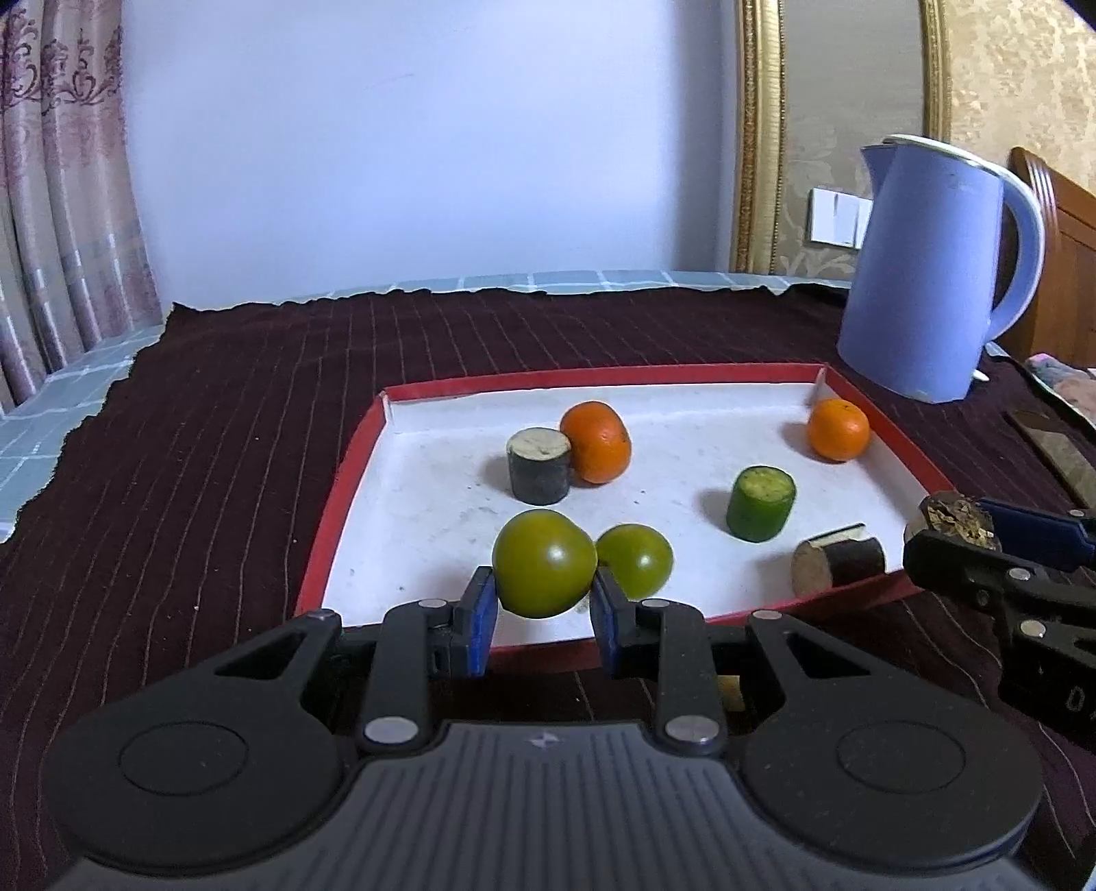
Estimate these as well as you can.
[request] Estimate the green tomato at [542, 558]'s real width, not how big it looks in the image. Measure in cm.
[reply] 3.0 centimeters
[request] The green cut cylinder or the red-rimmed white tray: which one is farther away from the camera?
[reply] The red-rimmed white tray
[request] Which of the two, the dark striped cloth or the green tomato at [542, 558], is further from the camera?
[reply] The dark striped cloth
